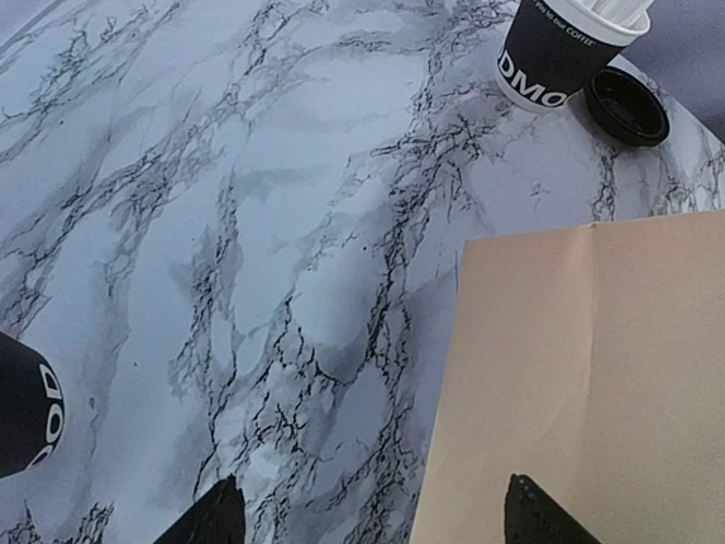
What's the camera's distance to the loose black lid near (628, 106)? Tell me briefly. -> Roughly 32.4 cm.
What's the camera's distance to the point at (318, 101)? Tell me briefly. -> Roughly 26.9 cm.
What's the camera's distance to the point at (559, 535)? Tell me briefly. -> Roughly 6.2 cm.
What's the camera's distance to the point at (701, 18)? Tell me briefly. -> Roughly 31.7 cm.
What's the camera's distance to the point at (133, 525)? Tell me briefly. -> Roughly 17.2 cm.
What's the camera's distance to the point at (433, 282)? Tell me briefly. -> Roughly 24.1 cm.
